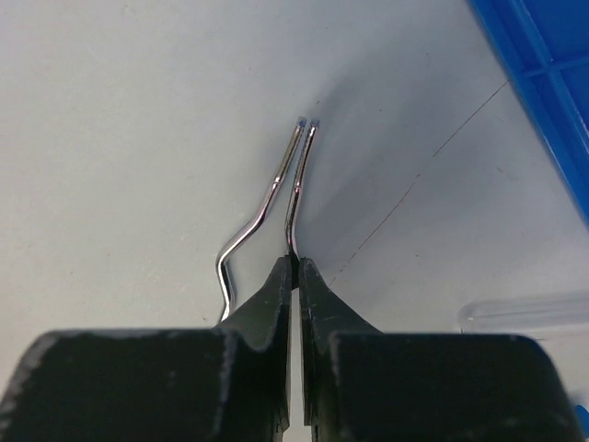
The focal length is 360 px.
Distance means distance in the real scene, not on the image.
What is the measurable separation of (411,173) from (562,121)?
53 millimetres

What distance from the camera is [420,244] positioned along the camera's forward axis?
154mm

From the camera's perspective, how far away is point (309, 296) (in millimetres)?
98

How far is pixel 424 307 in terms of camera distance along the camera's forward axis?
160 millimetres

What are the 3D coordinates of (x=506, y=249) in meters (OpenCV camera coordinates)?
(0.089, 0.011, 0.153)

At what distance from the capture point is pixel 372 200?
0.150 meters

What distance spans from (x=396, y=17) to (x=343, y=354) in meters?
0.138

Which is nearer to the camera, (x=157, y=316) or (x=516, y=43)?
(x=516, y=43)

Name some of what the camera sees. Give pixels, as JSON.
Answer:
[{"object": "clear tube", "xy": [525, 308]}]

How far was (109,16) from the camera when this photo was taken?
13.6cm

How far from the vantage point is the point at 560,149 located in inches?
5.18

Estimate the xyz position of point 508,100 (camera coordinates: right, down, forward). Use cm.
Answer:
(8.2, -4.8, 14.0)

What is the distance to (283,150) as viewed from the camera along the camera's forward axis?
5.74 inches

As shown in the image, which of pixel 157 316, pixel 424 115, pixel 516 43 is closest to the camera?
pixel 516 43

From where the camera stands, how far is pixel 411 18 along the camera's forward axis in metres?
0.134

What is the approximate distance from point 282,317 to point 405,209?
85 mm

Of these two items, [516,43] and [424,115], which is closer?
[516,43]

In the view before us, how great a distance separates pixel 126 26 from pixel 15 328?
0.144m
